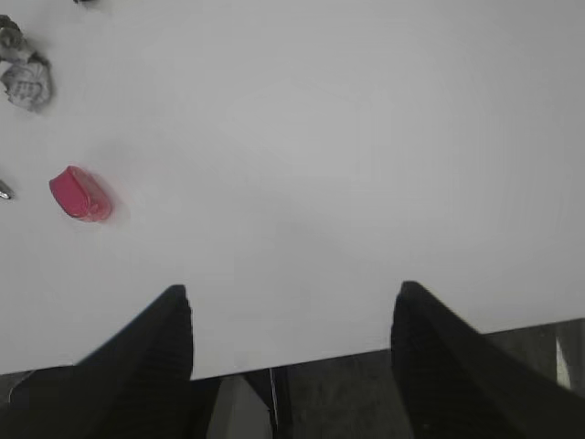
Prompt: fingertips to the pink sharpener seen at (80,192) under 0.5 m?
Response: yes

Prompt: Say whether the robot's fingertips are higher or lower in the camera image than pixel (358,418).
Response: higher

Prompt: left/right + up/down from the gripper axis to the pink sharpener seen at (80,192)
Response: left 0.132 m / down 0.042 m

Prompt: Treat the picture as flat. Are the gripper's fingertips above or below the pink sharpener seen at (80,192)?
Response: below

